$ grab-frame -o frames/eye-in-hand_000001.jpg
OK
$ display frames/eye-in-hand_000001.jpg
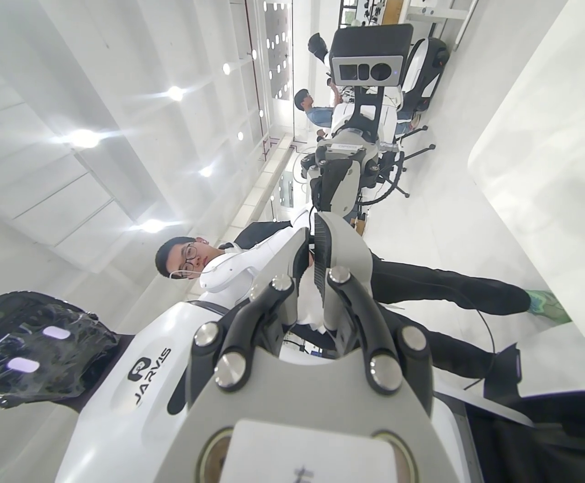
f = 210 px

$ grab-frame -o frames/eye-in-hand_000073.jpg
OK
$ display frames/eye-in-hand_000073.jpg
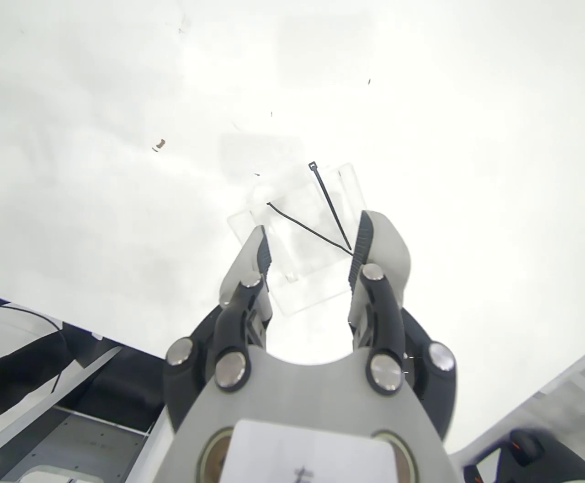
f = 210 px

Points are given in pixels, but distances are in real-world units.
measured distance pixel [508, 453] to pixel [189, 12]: 2.4 m
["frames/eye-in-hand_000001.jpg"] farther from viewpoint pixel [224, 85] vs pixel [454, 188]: pixel [224, 85]
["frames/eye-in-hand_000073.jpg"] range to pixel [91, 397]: 0.5 m
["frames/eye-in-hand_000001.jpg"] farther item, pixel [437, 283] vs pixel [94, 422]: pixel [437, 283]
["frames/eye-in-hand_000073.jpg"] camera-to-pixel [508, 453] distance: 1.3 m
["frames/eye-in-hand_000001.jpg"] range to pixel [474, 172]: 0.4 m
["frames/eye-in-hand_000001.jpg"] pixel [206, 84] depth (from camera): 4.1 m
